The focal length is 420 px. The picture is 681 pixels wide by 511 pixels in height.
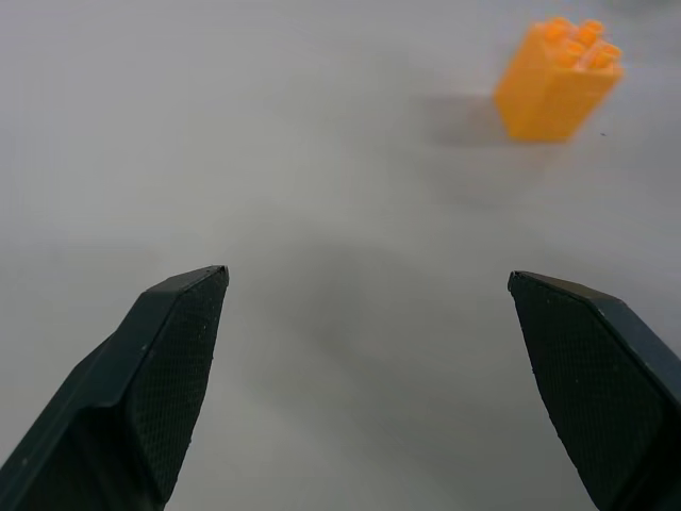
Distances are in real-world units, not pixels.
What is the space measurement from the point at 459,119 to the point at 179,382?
154mm

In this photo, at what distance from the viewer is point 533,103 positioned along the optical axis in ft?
0.55

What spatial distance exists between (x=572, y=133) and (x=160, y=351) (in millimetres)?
183

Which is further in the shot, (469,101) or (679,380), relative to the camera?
(469,101)

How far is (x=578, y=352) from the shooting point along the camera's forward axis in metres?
0.07

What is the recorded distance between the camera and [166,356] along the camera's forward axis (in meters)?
0.07

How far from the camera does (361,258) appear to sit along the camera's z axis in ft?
0.45

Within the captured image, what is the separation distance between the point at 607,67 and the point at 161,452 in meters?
0.18

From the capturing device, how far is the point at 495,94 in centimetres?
19.2

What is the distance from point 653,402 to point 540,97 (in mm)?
138

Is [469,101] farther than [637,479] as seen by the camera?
Yes

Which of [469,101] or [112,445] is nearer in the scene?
[112,445]

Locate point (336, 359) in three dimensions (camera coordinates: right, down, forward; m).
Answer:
(-0.001, 0.028, 0.117)

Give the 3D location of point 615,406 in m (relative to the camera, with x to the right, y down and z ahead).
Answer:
(0.042, 0.023, 0.064)

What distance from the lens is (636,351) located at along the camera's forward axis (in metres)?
0.06

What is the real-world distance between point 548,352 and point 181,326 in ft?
0.23

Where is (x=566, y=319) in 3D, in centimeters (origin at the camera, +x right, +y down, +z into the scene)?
(4.2, 1.2, 7.8)

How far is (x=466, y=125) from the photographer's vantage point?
0.578 ft

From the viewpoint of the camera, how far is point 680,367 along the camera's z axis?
2.38 inches

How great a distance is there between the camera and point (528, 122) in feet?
0.57
